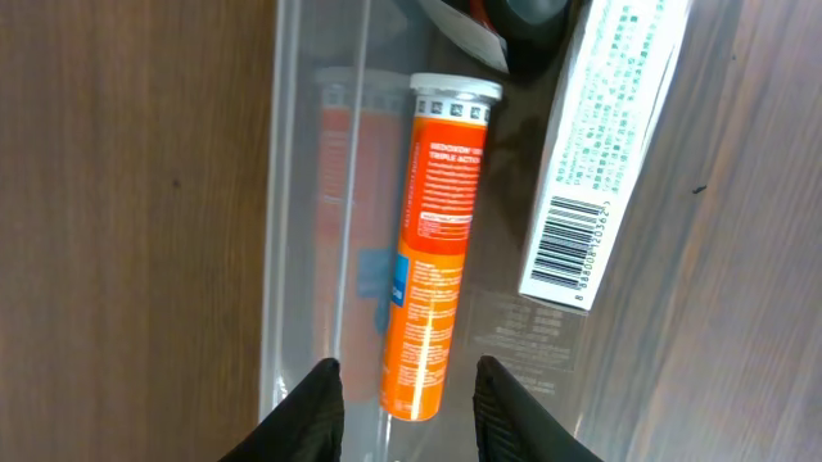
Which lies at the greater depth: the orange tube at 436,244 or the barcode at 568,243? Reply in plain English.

Ranking the orange tube at 436,244 and the barcode at 568,243 by depth, the farther comes out as the orange tube.

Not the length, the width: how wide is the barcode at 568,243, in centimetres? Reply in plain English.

Edge to edge, the barcode at 568,243 spans 1.5 cm.

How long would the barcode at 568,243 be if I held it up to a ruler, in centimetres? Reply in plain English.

The object referred to as the barcode at 568,243 is roughly 2.5 cm long.

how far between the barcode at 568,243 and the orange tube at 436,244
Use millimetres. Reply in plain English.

Between the barcode at 568,243 and the orange tube at 436,244, the distance is 50 mm.

